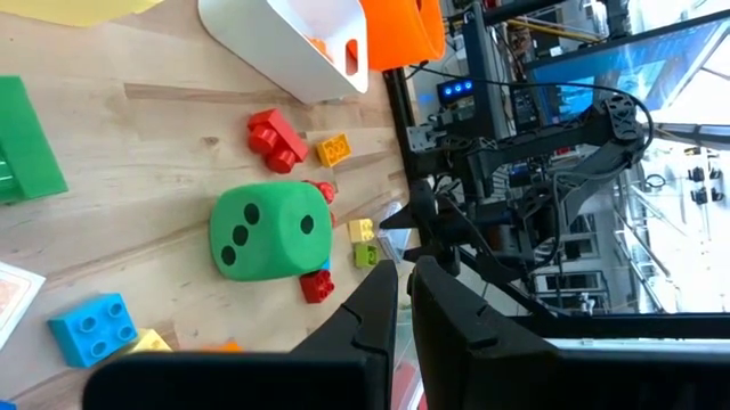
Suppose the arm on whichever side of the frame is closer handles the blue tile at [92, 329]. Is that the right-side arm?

no

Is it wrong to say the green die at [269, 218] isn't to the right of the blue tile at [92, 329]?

yes

